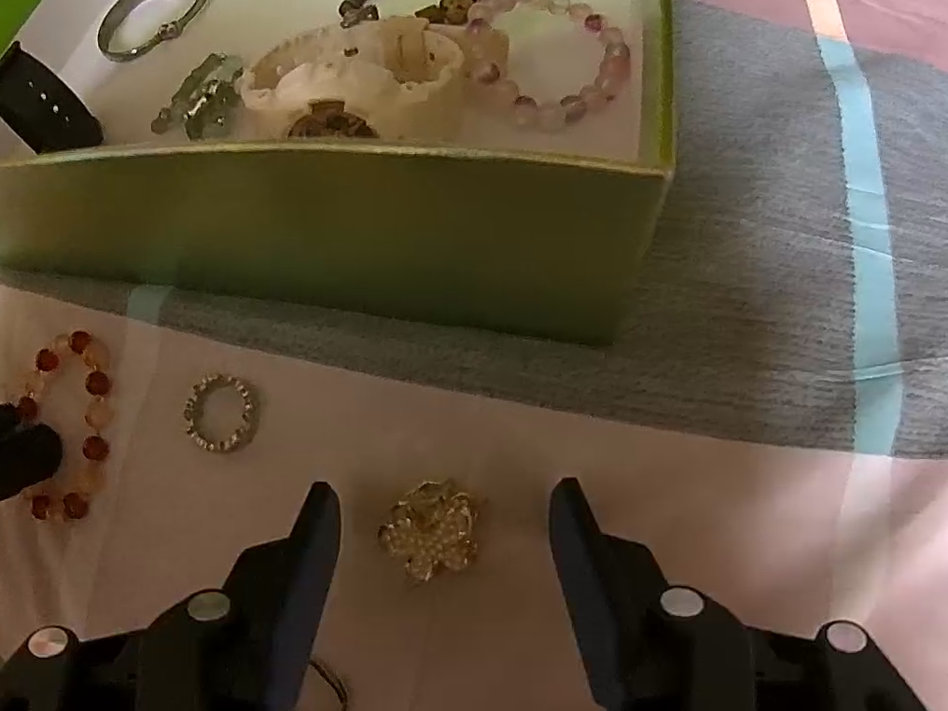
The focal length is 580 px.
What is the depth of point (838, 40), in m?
0.159
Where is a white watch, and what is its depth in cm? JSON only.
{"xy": [355, 75], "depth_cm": 12.9}
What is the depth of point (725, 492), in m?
0.123
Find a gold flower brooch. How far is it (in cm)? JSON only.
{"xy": [431, 529], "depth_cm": 13.2}
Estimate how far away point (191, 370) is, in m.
0.156
